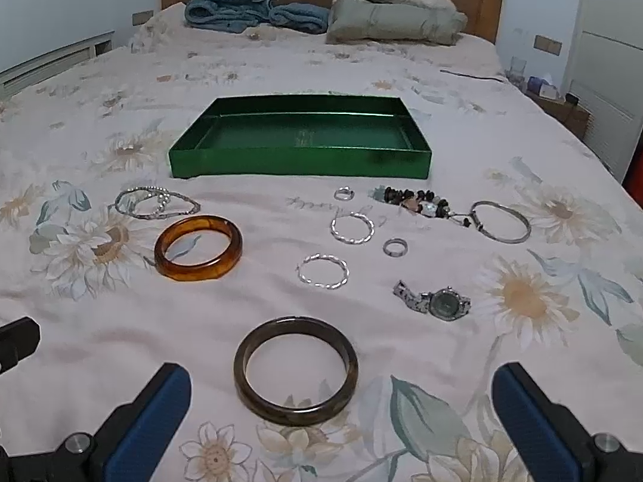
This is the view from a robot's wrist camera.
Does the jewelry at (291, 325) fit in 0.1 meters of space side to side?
Yes
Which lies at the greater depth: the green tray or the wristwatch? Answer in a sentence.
The green tray is deeper.
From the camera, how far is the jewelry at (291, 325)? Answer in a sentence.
The camera is 0.236 meters from the jewelry at (291, 325).
